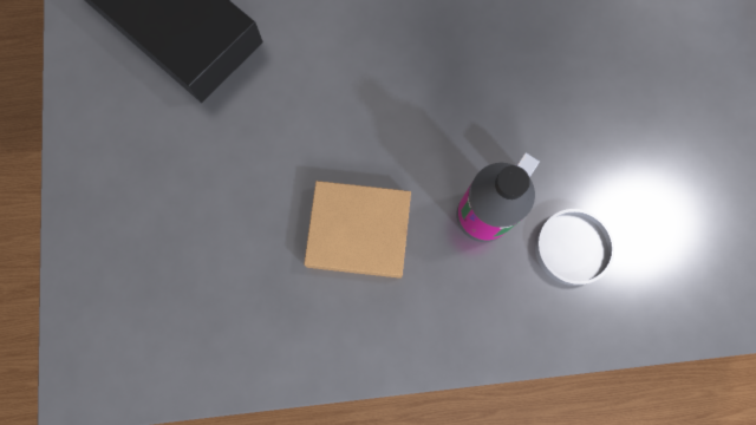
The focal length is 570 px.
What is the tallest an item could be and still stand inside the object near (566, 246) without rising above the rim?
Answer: 1.3 cm
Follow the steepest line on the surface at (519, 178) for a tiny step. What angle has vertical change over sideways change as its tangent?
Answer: 0 degrees
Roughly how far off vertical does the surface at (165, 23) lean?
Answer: 90 degrees
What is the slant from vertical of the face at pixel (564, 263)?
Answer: 90 degrees
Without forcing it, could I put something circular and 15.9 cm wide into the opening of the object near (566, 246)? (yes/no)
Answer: no
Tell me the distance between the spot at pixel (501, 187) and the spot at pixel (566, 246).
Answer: 18.4 cm
